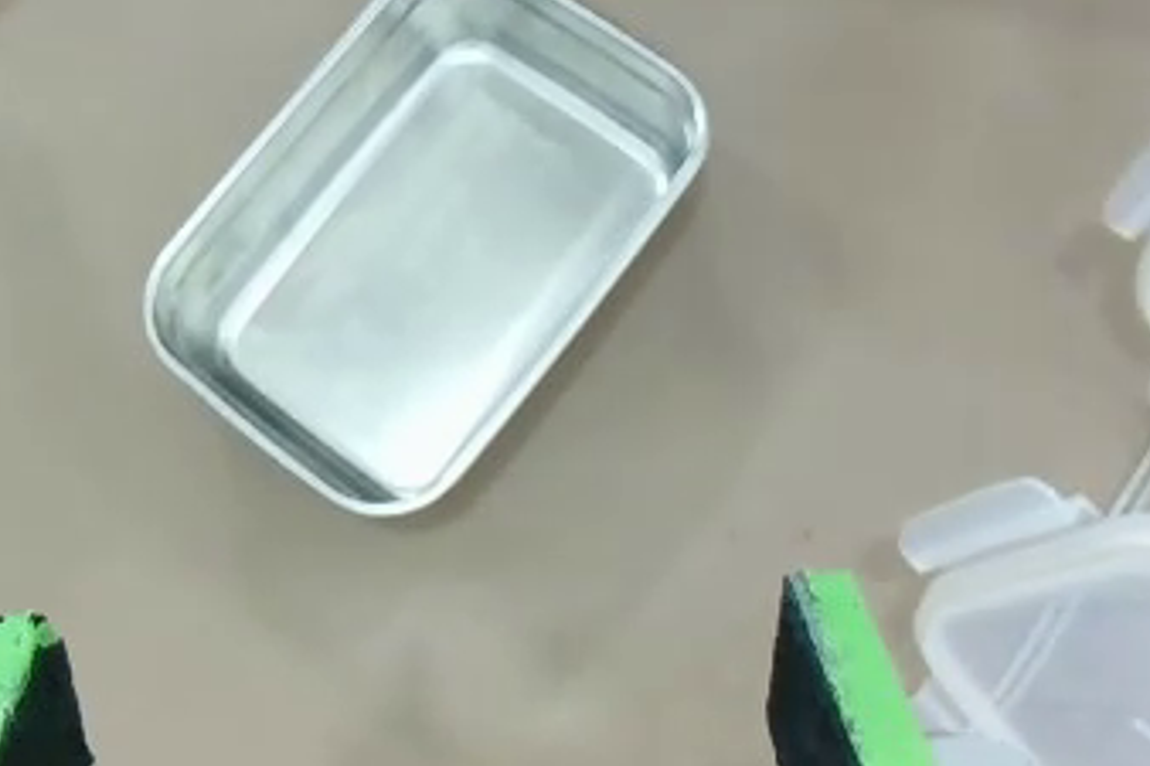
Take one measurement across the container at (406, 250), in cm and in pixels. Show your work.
Actual size ≈ 13.2 cm
Opposite edges: (286, 107), (568, 342)
Size in pixels = √((568 − 286)² + (342 − 107)²) = 367 px
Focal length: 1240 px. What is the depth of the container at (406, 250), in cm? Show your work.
Depth = focal length × actual size ÷ size in pixels = 1240 × 13.2 ÷ 367 = 44.6 cm
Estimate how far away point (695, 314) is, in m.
0.440
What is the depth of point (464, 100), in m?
0.474
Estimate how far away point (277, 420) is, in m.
0.449
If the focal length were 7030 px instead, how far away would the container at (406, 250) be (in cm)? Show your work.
Depth = focal length × actual size ÷ size in pixels = 7030 × 13.2 ÷ 367 = 252.9 cm
